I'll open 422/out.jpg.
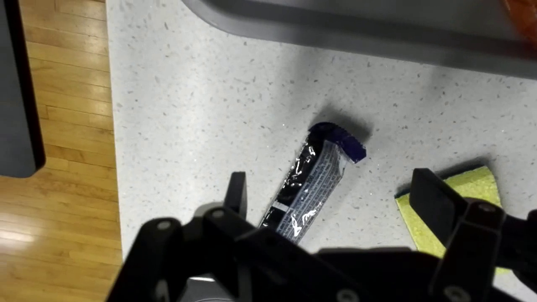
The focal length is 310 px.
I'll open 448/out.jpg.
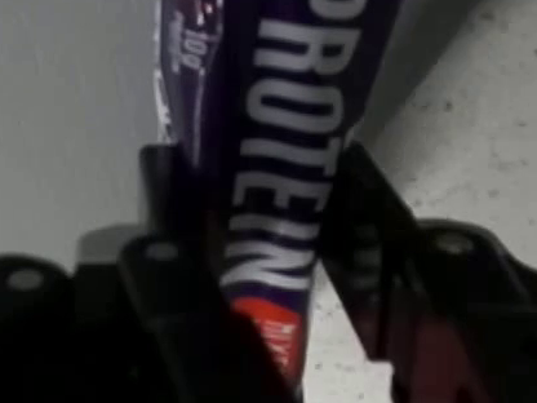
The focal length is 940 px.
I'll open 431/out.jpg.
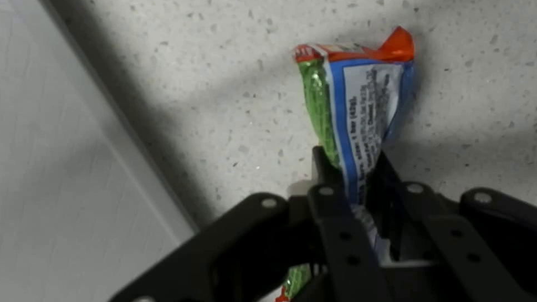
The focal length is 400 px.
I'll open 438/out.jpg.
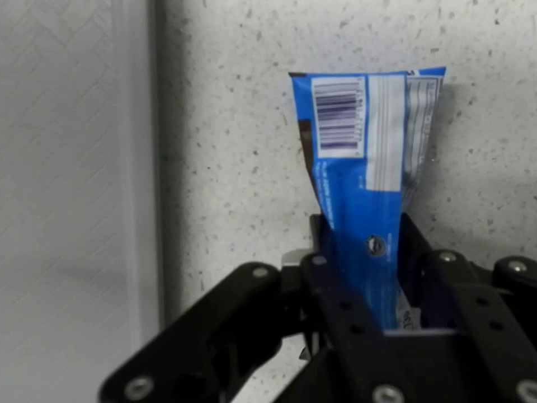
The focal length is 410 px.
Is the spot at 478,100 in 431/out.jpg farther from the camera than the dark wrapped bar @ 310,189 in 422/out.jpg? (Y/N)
N
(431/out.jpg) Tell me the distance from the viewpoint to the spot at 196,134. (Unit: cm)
18.2
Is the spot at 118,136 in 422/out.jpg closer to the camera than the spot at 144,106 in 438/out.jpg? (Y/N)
N
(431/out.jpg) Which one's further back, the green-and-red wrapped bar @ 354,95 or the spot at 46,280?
spot at 46,280
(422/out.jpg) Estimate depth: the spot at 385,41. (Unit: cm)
18.7
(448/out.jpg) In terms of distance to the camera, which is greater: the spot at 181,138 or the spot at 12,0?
spot at 12,0
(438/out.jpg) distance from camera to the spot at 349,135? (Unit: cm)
13.9
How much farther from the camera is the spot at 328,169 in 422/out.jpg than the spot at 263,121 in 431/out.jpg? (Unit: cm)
4.9
